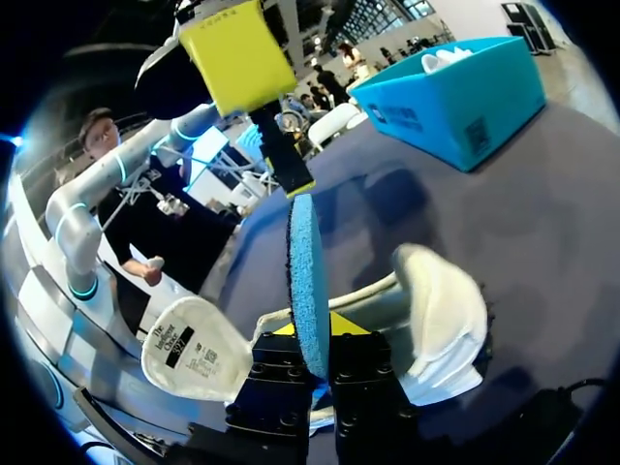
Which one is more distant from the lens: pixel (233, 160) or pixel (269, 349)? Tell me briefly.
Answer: Pixel (233, 160) is the farther one.
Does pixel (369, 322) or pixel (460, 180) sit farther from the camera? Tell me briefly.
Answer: Pixel (460, 180) is the farther one.
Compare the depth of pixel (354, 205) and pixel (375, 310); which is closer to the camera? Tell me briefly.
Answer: Pixel (375, 310) is closer.
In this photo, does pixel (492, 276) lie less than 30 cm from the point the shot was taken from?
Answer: yes
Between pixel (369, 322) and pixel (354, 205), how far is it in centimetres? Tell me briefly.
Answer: Straight line: 25.3 cm.
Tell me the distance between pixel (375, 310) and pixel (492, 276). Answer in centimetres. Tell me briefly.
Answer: That's roughly 11.8 cm.
